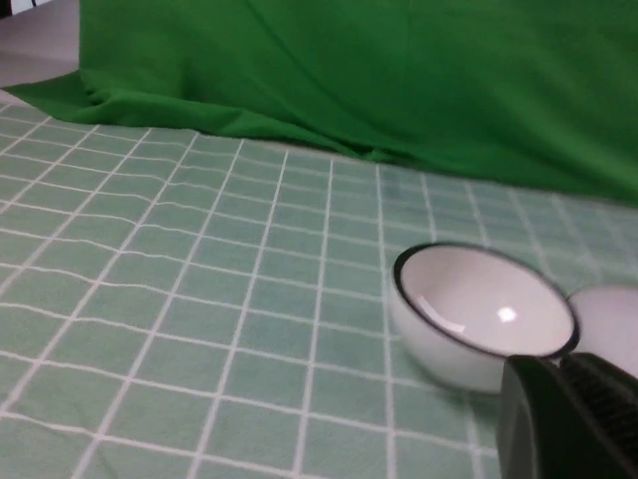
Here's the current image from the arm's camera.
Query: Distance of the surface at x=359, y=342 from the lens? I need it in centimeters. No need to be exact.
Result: 38 cm
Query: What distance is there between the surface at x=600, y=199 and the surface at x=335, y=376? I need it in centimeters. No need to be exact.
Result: 45 cm
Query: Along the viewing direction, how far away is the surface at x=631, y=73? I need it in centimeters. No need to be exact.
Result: 60 cm
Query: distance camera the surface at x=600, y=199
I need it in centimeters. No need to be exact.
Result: 66 cm
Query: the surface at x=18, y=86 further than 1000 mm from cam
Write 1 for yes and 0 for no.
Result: 0
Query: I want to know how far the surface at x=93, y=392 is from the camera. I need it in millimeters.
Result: 301 mm
